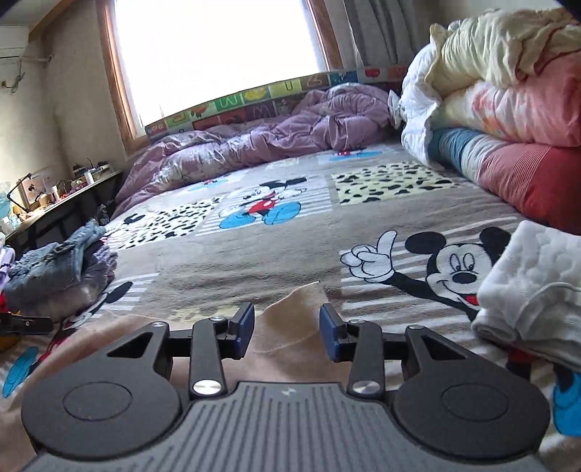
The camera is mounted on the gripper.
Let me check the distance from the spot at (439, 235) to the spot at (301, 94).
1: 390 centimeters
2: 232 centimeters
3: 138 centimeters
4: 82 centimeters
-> 3: 138 centimeters
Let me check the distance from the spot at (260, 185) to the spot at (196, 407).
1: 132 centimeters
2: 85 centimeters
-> 2: 85 centimeters
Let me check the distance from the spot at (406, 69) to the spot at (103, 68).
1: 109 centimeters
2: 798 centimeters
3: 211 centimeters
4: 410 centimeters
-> 3: 211 centimeters
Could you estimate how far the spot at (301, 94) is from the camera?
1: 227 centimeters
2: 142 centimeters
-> 2: 142 centimeters
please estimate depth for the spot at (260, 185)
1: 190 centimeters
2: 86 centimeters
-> 2: 86 centimeters
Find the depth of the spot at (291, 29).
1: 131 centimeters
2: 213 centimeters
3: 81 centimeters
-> 1: 131 centimeters
